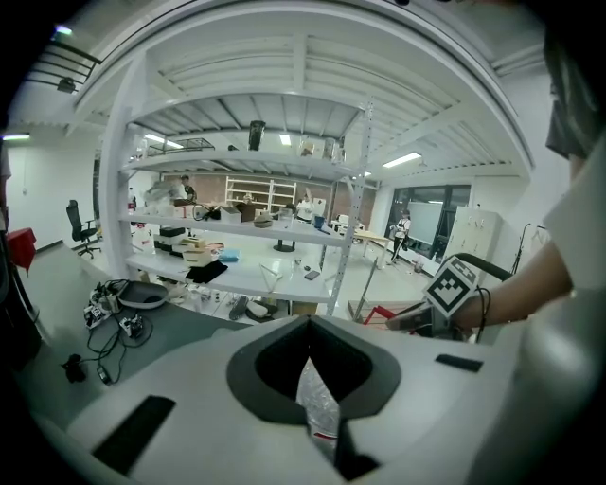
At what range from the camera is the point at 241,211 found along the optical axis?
0.88 m

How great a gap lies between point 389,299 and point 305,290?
1809mm

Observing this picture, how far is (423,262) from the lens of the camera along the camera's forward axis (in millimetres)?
3285

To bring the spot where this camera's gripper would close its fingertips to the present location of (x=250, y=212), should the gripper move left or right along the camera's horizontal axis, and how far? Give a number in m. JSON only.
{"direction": "left", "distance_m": 0.386}

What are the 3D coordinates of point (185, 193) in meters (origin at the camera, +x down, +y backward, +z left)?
(-0.483, -1.096, 1.154)

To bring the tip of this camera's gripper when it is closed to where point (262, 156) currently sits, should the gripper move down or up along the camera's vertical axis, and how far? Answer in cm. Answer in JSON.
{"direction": "up", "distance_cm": 51.1}

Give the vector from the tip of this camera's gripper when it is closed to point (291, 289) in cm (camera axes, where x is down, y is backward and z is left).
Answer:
(27.1, -87.7, 10.8)

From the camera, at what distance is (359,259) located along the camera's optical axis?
3.65 m

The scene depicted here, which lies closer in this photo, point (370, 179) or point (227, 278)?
point (227, 278)

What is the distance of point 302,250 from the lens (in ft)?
11.95

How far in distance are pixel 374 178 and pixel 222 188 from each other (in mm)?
5822

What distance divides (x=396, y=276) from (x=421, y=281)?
0.67m

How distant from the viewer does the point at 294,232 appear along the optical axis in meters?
0.82

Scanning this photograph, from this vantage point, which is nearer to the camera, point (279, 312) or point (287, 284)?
point (287, 284)

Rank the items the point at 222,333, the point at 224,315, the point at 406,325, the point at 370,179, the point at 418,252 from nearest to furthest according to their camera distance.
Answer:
the point at 406,325 < the point at 222,333 < the point at 224,315 < the point at 418,252 < the point at 370,179

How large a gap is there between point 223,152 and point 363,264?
3.40 m

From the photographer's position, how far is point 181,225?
2.518 ft

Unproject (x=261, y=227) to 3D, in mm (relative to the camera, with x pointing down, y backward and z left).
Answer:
(-95, -820, 256)

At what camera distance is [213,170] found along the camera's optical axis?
3.801ft

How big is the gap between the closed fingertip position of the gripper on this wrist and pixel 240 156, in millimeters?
835

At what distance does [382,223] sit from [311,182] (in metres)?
4.23

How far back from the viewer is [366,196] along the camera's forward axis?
4.68m

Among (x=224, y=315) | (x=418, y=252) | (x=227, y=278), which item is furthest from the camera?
(x=418, y=252)

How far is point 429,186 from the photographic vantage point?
3.27 meters

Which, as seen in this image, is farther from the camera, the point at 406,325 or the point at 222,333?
the point at 222,333

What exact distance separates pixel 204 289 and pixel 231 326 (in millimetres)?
659

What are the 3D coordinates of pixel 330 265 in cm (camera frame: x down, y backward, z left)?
(47.6, -305.2, -55.8)
